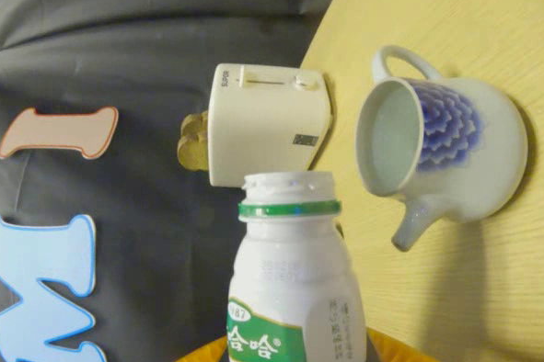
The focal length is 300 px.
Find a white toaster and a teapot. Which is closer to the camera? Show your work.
White toaster: at (265, 123), depth: about 37.5 cm
Teapot: at (446, 146), depth: about 11.9 cm
Compare the depths: 11.9 < 37.5
Closer: teapot
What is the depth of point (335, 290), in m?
0.097
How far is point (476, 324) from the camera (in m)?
0.156
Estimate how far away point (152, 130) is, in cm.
55.5
